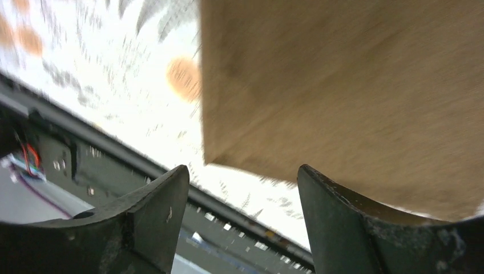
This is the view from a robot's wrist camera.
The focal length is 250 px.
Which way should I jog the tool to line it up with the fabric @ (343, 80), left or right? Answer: right
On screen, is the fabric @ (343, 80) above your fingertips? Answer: yes
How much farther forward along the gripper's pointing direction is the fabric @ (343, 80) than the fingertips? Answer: 6.4 centimetres
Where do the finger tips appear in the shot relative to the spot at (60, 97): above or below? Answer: below
